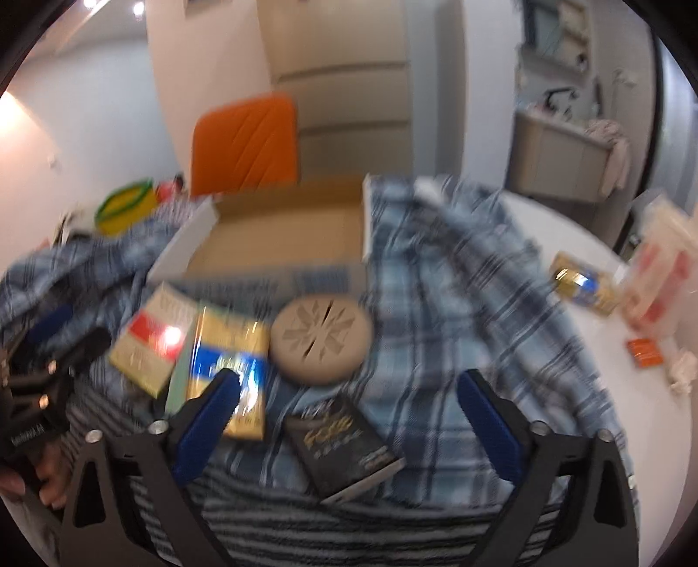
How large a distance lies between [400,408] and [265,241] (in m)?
0.254

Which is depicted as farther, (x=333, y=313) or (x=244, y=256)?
(x=244, y=256)

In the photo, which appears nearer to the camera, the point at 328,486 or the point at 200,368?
the point at 328,486

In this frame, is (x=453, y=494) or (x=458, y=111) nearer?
(x=453, y=494)

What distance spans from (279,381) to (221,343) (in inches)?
2.08

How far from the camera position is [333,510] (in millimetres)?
105

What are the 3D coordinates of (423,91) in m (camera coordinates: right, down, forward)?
(0.412, -1.117, 1.122)

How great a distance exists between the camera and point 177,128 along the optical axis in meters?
1.213

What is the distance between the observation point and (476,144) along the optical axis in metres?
0.939

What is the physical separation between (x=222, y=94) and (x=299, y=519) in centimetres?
175.8

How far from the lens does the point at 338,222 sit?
0.334 metres

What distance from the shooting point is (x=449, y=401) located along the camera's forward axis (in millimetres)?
165

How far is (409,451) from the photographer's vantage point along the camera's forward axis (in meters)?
0.146

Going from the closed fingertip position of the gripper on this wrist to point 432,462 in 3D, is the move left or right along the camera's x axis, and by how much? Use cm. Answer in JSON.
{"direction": "right", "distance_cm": 5.1}

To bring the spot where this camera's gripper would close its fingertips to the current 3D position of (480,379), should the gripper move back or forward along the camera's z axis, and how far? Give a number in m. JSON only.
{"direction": "back", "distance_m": 0.038}

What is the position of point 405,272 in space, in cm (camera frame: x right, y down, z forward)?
(5.6, -2.1, 26.4)

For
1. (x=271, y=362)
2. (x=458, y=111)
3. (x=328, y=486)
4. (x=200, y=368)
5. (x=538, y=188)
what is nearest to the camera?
(x=328, y=486)

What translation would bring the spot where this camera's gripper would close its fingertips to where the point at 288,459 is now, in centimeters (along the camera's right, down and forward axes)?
(-4.1, 7.2, 2.0)

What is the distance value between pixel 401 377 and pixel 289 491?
0.109 meters

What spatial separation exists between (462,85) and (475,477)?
49.91 inches

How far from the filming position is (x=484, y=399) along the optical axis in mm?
81

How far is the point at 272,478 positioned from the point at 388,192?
0.386 m

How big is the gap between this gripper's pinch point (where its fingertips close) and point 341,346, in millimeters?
65

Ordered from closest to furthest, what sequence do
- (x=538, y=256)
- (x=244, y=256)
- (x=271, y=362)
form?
1. (x=271, y=362)
2. (x=538, y=256)
3. (x=244, y=256)

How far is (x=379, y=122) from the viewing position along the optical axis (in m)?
0.863

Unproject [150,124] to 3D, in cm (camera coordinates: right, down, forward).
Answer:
(-220.8, -189.0, 189.2)

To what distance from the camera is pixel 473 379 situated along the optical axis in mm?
93
